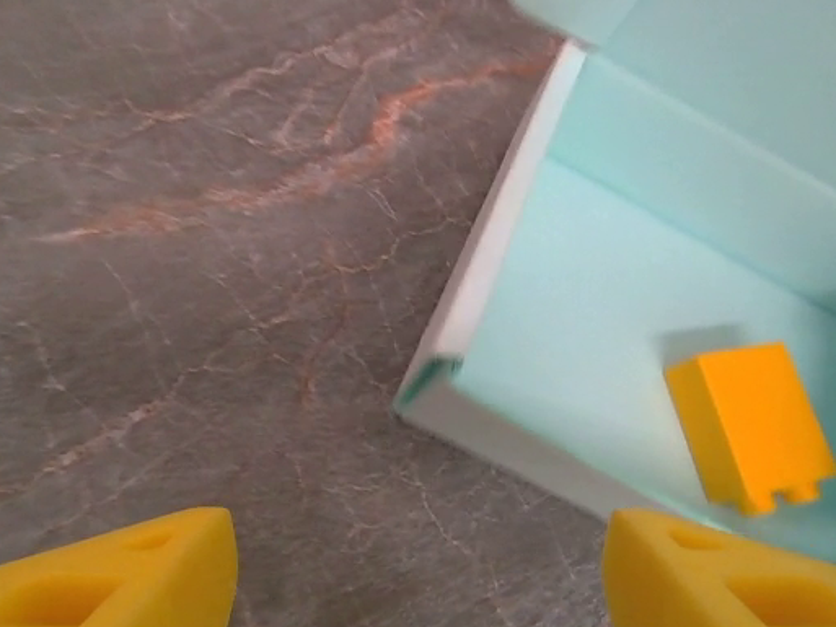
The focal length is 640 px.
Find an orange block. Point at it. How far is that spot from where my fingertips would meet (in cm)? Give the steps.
Where the fingertips would meet: pixel (418, 538), depth ≈ 9.4 cm
Orange block: pixel (748, 427), depth ≈ 16.9 cm
Ahead = object depth − fingertip depth = 16.9 − 9.4 = 7.5 cm
Right of the fingertips ≈ 8.9 cm
Down from the fingertips ≈ -0.1 cm
Straight-line distance = √(ahead² + right² + down²) = √(7.5² + 8.9² + (-0.1)²) = 11.6 cm
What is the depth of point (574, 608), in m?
0.155
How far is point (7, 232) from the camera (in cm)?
15.3
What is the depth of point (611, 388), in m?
0.180
